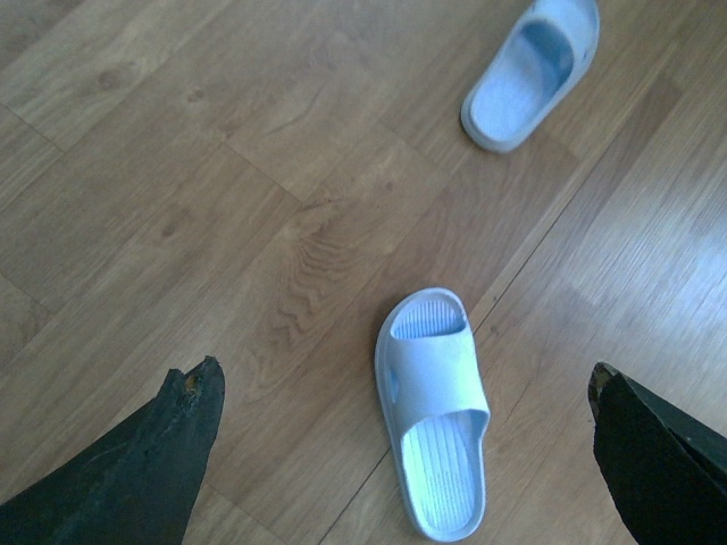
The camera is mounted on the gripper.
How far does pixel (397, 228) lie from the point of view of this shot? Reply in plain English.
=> The camera is 50.7cm from pixel (397, 228).
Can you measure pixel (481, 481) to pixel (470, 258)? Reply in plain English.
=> Somewhere around 23.5cm.
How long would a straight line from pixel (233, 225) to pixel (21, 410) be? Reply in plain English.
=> approx 27.3cm
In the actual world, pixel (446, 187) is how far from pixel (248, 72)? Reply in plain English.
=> 26.4cm
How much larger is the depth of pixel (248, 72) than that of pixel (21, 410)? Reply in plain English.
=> Depth difference is 8.1cm.
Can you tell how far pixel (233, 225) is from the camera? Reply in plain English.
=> The depth is 48.9cm.
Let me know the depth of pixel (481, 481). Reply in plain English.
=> 45.4cm, roughly.
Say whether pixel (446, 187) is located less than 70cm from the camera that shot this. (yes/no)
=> Yes
